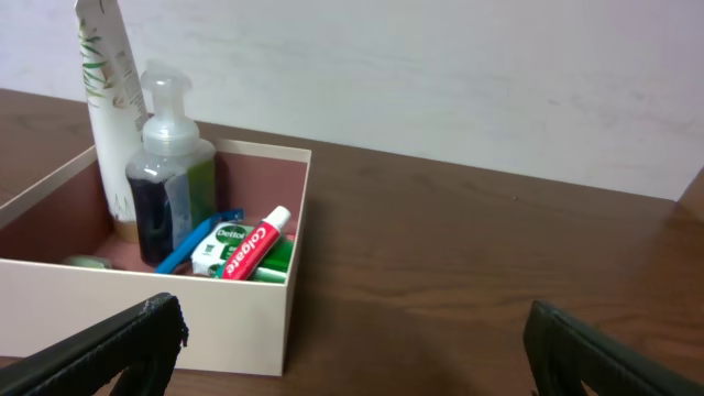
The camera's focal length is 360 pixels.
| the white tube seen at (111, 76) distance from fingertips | 0.266 m |
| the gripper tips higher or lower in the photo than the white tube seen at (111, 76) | lower |
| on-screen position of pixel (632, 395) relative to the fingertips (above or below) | below |
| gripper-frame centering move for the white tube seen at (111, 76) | left: 0.174 m / up: 0.044 m |
